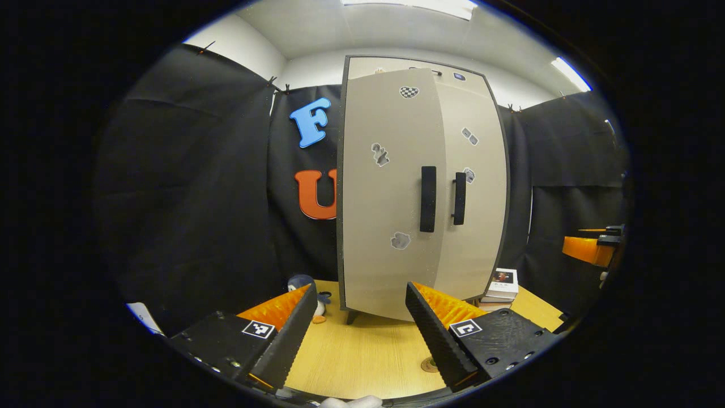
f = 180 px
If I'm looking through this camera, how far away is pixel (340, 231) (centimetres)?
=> It's 44.8 centimetres away.
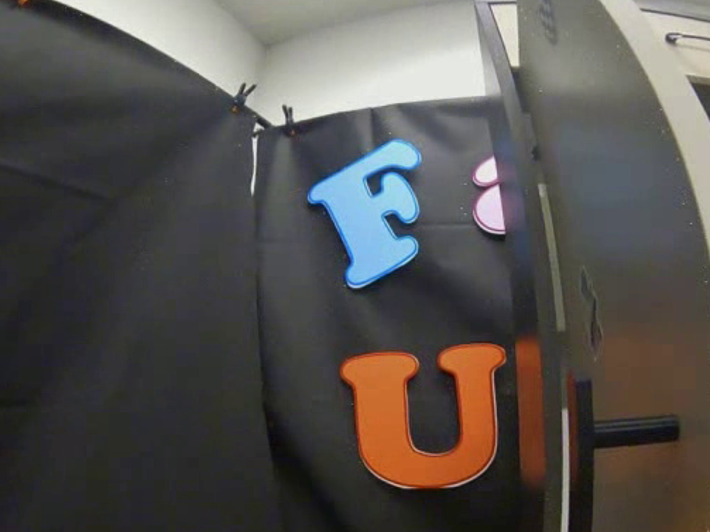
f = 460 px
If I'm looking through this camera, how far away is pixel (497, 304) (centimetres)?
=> It's 83.1 centimetres away.
